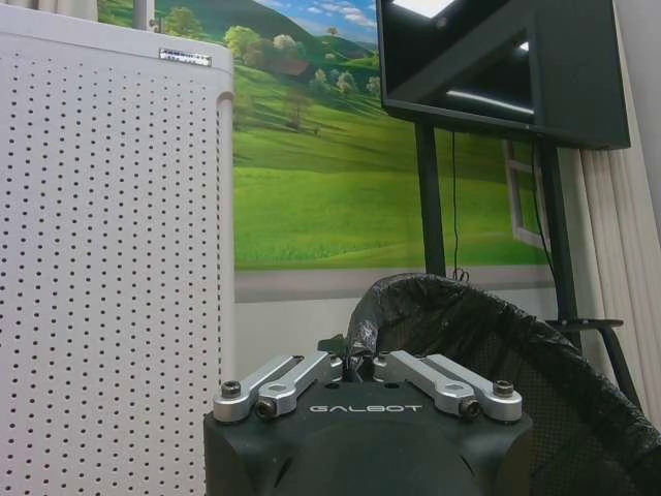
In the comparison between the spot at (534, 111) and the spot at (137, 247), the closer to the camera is the spot at (137, 247).
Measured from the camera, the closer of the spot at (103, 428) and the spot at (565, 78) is the spot at (103, 428).
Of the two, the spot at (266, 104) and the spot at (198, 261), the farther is the spot at (266, 104).
